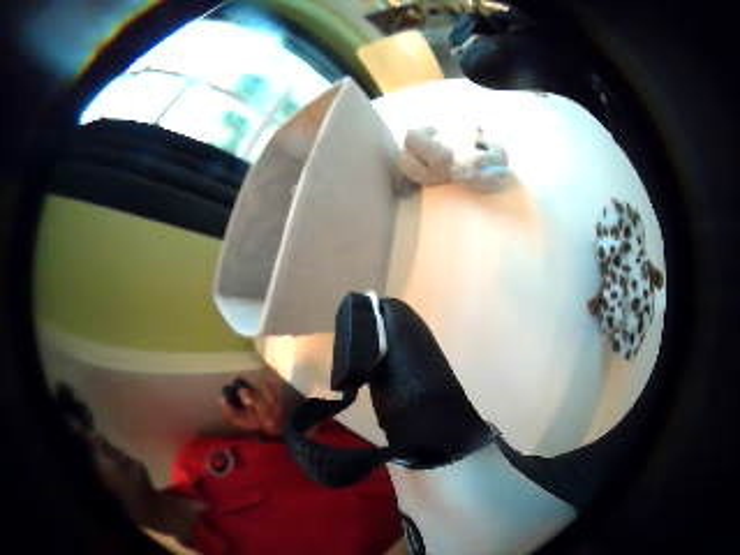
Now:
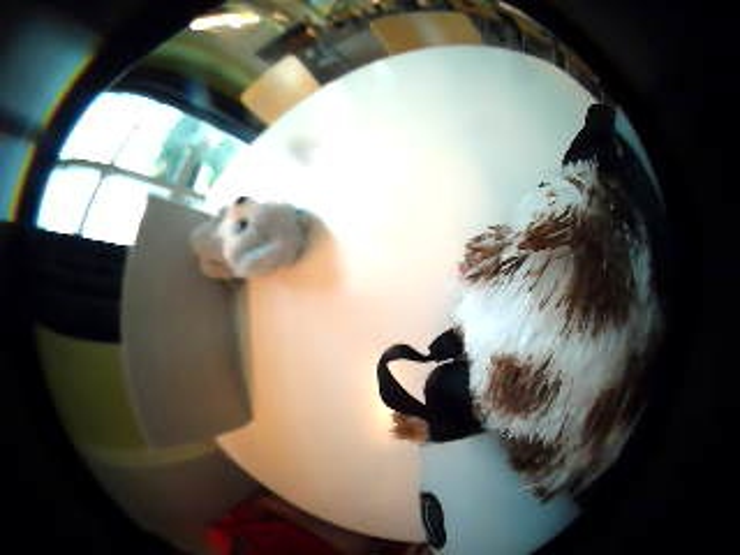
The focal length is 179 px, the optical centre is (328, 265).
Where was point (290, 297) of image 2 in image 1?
[476, 211]
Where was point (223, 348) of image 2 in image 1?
[382, 242]
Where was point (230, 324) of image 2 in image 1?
[389, 225]
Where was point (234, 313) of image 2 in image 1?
[393, 217]
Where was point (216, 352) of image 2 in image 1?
[377, 243]
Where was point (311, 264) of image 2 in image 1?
[498, 194]
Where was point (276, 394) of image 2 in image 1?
[436, 292]
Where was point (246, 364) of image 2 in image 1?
[396, 265]
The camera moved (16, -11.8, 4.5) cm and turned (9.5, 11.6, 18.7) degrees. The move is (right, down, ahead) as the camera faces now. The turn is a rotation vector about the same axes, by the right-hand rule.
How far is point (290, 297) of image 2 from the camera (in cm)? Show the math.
Same point in image 1: (476, 211)
Lens distortion: too large to triangulate
Depth by eye ~ 18.0 cm
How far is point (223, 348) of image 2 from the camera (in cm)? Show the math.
Same point in image 1: (382, 242)
Lens distortion: too large to triangulate
Depth by eye ~ 20.7 cm
